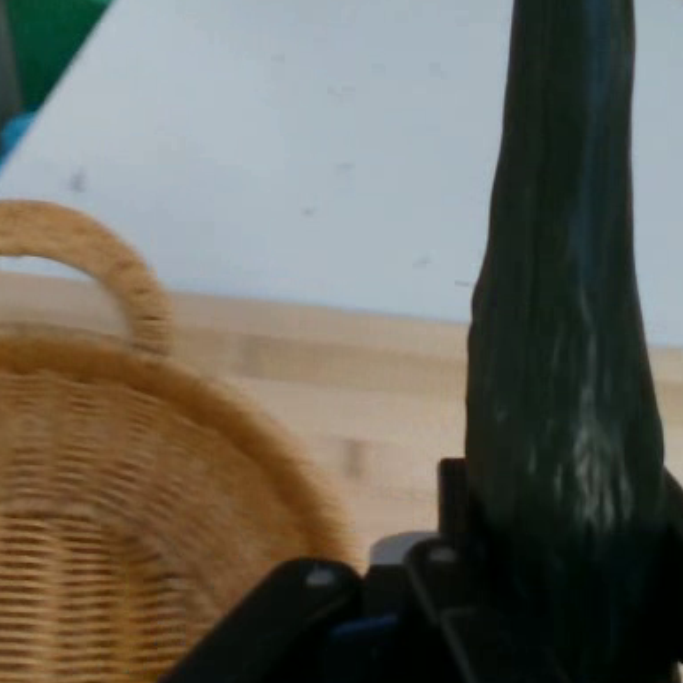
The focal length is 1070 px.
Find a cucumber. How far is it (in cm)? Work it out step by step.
Pixel: (563, 315)
Endpoints: (472, 310), (637, 298)
Size in the image = √((637 - 472)² + (310 - 298)²) = 165 px
Real size ≈ 2.4 cm
Depth = focal length · real size / size in the image = 1070 · 2.4 / 165 = 15.6 cm
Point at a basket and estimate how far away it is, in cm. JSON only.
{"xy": [18, 496], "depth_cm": 44.6}
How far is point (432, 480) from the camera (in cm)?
48.7
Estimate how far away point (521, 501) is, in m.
0.147
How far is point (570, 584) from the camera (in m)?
0.143
